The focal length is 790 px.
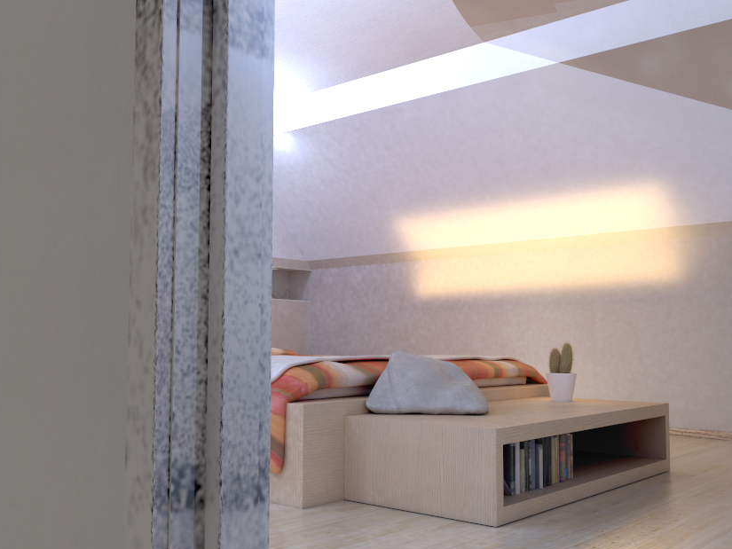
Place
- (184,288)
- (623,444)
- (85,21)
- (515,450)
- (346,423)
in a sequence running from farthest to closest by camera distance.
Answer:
(623,444)
(346,423)
(515,450)
(85,21)
(184,288)

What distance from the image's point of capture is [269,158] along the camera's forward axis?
1.22m

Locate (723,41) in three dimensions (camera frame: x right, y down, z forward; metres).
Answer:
(1.84, -1.20, 4.09)

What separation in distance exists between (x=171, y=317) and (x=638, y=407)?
2.70 metres

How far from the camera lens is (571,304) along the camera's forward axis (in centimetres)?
544

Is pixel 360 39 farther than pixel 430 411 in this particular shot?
Yes

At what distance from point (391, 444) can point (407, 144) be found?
3.24 m

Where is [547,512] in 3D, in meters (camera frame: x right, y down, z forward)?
(0.62, 0.81, 2.67)

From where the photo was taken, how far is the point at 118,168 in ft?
4.87

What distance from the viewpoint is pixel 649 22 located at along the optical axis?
4218 mm

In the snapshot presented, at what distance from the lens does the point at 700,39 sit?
4.15m

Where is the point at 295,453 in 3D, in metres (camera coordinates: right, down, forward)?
(-0.25, 0.63, 2.74)

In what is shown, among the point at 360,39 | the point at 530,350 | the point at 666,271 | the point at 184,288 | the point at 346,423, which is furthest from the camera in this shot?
the point at 530,350

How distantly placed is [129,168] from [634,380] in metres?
4.35

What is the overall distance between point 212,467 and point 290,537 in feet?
4.22

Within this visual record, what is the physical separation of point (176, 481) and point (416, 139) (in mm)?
4651

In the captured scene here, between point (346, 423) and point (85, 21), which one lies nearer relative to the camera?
point (85, 21)

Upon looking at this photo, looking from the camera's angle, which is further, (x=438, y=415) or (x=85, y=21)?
(x=438, y=415)

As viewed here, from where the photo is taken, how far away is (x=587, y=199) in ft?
16.9

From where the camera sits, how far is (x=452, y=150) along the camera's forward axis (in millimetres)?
5429

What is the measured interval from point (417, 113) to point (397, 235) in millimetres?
1192

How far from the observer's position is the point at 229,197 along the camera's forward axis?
3.73 feet

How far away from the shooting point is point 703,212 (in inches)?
189
